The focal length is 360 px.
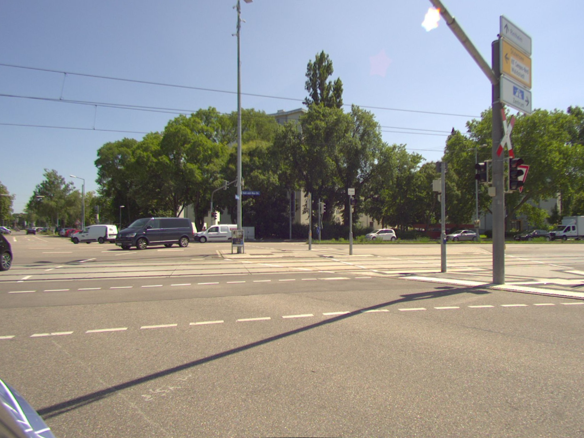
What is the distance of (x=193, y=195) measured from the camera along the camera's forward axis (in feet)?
172

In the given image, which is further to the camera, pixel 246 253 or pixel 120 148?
pixel 120 148

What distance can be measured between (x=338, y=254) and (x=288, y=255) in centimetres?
297

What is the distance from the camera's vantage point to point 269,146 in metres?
43.9

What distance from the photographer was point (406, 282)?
971cm

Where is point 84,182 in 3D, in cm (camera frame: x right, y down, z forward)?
(-2917, -498, 5195)

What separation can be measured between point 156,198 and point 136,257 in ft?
135

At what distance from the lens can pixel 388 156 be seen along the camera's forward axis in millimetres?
43290

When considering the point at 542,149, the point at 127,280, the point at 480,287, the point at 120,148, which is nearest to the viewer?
the point at 480,287

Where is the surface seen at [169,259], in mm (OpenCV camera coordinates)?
(-5873, 1882, 17643)

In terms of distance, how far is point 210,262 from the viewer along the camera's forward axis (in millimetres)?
16368

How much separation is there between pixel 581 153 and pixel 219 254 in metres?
53.7

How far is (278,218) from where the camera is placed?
44.0 metres

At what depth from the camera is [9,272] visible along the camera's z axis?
13.0 meters

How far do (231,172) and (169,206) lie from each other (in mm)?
31151

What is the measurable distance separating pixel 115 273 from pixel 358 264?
916 cm

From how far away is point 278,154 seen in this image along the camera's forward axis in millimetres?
41115

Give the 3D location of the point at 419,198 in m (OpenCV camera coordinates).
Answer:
(17.21, -2.65, 48.80)

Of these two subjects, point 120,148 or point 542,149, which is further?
point 120,148

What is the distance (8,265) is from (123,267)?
12.3ft

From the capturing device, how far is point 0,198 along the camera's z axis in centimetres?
8003

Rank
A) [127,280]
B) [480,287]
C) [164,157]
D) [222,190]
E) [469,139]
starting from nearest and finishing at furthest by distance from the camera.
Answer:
[480,287], [127,280], [222,190], [164,157], [469,139]
